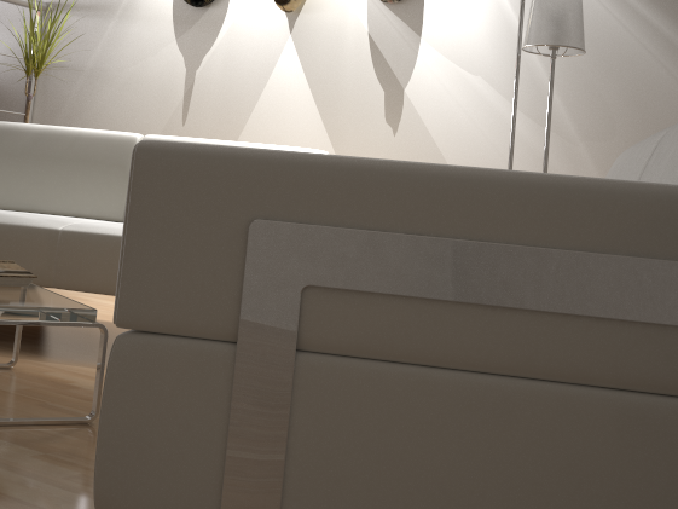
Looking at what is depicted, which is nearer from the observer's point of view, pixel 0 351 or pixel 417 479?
pixel 417 479

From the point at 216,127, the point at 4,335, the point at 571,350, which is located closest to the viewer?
the point at 571,350

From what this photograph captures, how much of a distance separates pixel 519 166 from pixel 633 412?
3.16 metres

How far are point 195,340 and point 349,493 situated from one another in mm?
217

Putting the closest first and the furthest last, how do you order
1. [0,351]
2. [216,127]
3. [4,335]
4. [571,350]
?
[571,350] → [0,351] → [4,335] → [216,127]

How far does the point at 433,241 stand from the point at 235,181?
8.4 inches

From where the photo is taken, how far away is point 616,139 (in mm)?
3943

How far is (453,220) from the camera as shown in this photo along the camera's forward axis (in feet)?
3.53

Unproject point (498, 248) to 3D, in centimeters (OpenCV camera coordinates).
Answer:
(16, -1, 107)

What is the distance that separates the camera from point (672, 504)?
1056 mm

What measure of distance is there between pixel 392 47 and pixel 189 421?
353cm

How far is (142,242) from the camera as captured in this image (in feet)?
3.68

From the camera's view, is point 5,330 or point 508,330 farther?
point 5,330

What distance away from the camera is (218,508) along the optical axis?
1115 mm

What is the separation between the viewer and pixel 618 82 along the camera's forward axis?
3.94 meters

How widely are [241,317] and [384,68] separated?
3501 mm

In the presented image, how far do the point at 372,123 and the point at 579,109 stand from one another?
3.00 feet

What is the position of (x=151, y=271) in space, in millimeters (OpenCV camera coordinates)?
(-197, 17, 1122)

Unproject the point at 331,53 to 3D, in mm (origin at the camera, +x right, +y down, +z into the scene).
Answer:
(-31, -887, 4635)

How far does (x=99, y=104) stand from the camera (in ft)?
17.7

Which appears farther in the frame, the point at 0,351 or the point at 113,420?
the point at 0,351

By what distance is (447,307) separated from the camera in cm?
108

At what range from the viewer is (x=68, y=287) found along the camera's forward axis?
3.35m
